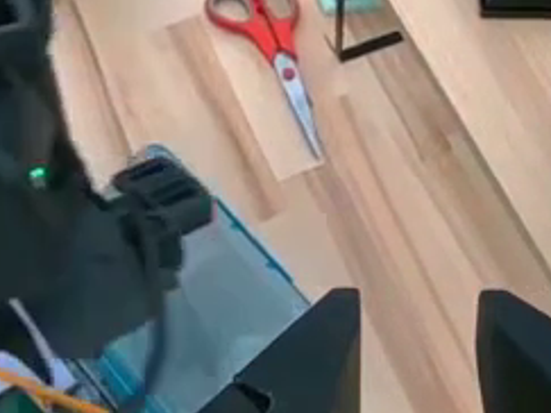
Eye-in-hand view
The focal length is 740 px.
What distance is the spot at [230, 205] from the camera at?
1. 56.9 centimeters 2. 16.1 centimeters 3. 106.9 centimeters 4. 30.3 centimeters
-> 1
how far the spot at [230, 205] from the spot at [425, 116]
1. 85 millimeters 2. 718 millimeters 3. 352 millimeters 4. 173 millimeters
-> 4
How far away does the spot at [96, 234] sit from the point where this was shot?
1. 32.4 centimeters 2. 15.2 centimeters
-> 1
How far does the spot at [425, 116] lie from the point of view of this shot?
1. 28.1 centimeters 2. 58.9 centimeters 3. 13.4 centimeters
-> 2
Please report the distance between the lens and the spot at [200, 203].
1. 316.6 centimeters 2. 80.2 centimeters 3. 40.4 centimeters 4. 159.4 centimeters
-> 3
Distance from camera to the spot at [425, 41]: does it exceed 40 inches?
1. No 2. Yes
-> 1
